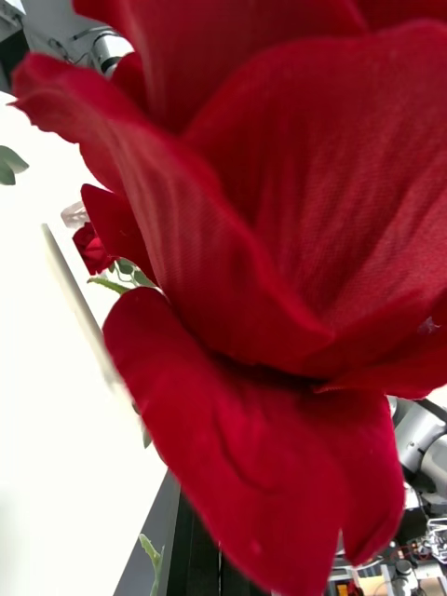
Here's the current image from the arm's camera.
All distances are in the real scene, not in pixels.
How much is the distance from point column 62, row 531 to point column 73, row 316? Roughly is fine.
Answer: 30 centimetres
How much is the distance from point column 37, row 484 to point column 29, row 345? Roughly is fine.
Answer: 17 centimetres
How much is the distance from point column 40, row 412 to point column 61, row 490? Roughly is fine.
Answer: 10 centimetres
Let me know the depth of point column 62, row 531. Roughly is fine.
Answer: 44 centimetres
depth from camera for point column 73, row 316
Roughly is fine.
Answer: 58 centimetres
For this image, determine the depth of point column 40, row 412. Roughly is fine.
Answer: 46 centimetres
